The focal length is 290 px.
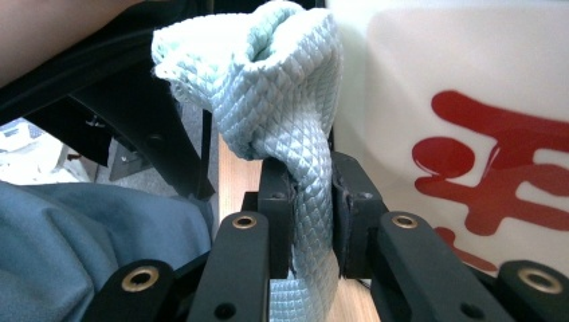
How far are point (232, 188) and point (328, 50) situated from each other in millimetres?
180

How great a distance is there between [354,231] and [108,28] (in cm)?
25.6

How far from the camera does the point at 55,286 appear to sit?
0.603 feet

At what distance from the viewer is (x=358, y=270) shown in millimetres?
78

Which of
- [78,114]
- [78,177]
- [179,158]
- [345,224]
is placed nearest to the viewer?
[345,224]

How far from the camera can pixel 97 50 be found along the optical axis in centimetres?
23.4

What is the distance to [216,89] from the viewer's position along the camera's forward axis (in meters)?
0.082

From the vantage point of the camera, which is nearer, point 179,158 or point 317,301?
point 317,301

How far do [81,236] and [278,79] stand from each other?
21.5cm

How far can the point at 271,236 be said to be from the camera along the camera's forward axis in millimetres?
76

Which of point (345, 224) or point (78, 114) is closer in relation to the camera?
point (345, 224)

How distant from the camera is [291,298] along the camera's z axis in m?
0.094

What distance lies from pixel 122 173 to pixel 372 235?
1454 millimetres

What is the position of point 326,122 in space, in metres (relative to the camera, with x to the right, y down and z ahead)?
(0.013, -0.011, 0.089)

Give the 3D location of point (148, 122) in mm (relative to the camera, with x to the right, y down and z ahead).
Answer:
(-150, -42, 323)

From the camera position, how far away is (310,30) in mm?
77

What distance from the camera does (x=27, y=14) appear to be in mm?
205

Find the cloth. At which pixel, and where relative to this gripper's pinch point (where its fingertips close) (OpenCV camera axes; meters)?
(269, 74), offset (-0.013, -0.029, -0.037)
